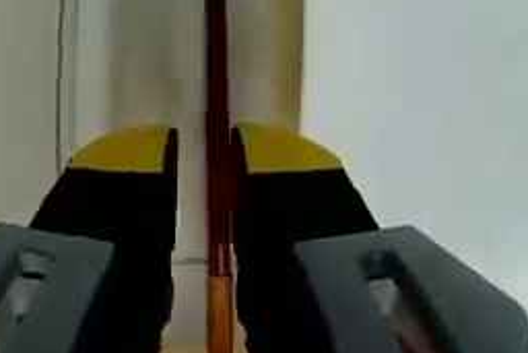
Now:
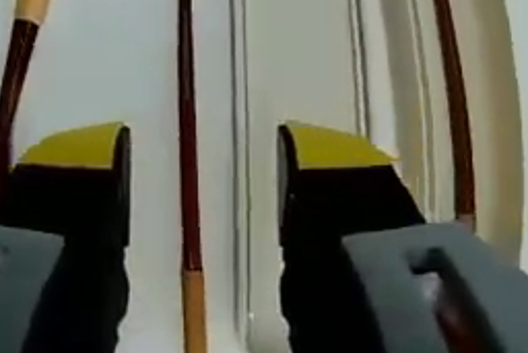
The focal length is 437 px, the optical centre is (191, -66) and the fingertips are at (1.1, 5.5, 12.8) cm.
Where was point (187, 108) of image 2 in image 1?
out of view
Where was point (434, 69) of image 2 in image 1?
[187, 48]
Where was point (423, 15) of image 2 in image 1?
out of view
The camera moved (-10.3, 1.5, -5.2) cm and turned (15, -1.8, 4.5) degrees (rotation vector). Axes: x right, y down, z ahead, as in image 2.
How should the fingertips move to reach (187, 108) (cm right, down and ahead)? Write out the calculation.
In image 1: out of view, so can't triangulate
Depth by eye ≈ 16.1 cm
Right of the camera ≈ -0.2 cm
Down from the camera ≈ 6.8 cm
Offset = (right, down, depth) - fingertips = (-0.2, 6.8, 16.1) - (1.1, 5.5, 12.8) = (-1.3, 1.3, 3.3) cm
Between the fingers? no
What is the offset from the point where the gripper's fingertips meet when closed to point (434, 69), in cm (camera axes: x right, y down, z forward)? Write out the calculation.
In image 1: (187, 48)
Lens distortion: too large to triangulate
Depth by eye ≈ 16.1 cm
Right of the camera ≈ 10.4 cm
Down from the camera ≈ 5.8 cm
Offset = (right, down, depth) - fingertips = (10.4, 5.8, 16.1) - (1.1, 5.5, 12.8) = (9.3, 0.3, 3.3) cm
Between the fingers? no
